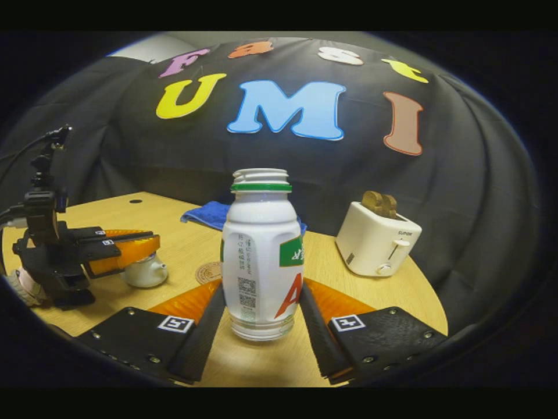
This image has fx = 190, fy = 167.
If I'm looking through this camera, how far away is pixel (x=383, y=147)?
The distance between the lens and pixel (x=383, y=147) is 50.0 cm.

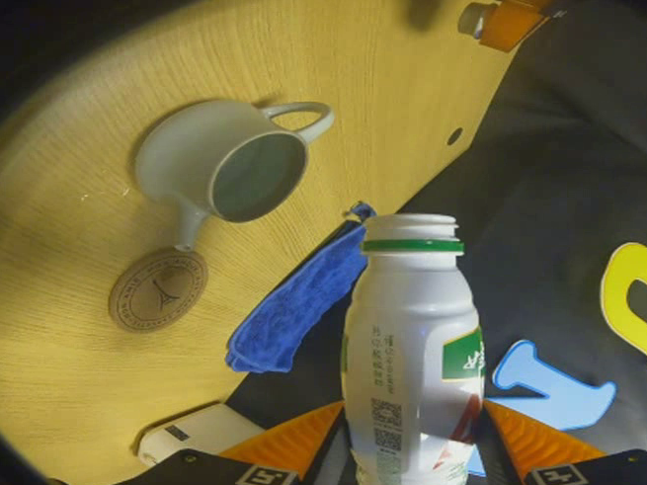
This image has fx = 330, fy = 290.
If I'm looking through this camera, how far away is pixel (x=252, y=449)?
The distance between the lens and pixel (x=252, y=449) is 8.8 cm.

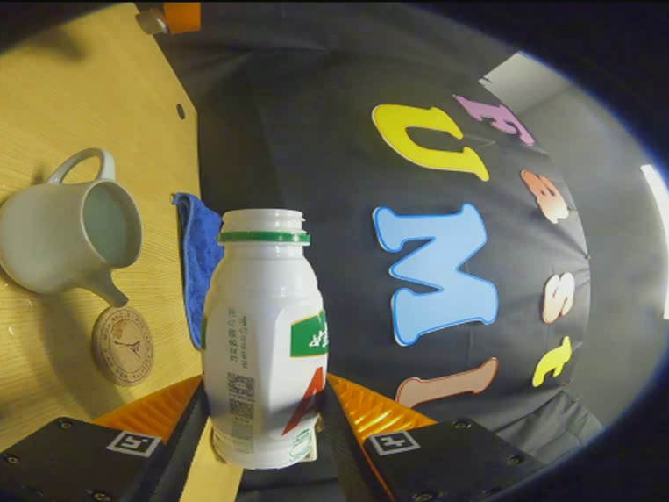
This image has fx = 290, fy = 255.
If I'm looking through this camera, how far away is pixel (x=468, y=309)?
The distance between the lens and pixel (x=468, y=309) is 58.5 cm.

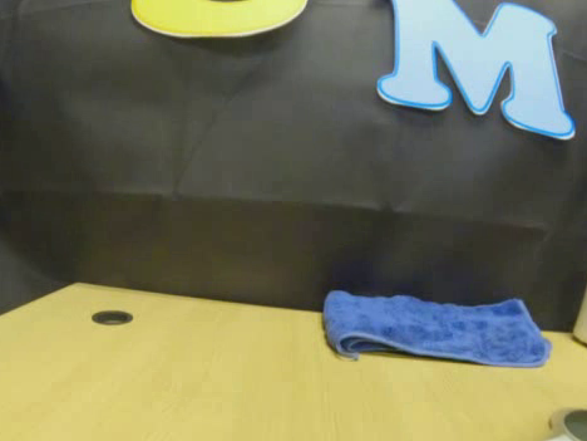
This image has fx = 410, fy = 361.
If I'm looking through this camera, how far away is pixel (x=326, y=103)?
The distance between the lens and pixel (x=326, y=103) is 62.9 cm.

